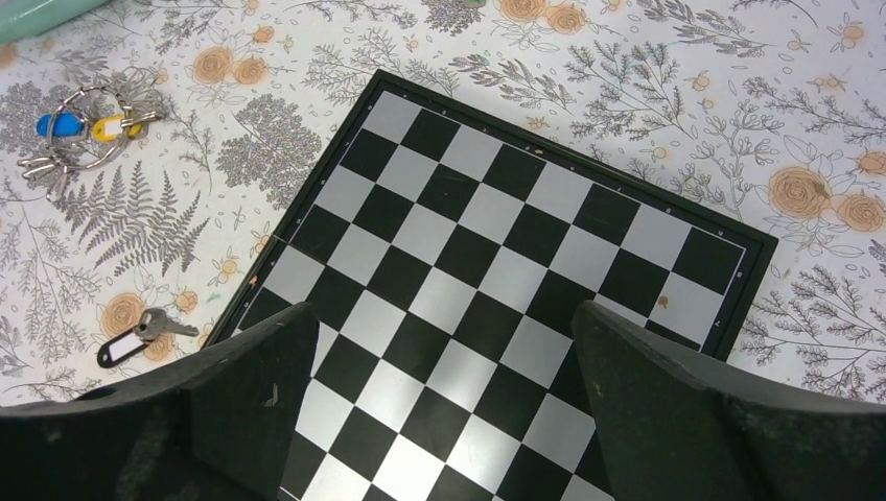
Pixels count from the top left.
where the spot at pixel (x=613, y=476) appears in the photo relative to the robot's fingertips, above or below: below
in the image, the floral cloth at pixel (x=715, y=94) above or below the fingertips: above
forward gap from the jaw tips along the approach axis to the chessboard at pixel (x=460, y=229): 14 cm
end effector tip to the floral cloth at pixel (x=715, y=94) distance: 32 cm
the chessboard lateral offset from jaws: right: 1 cm
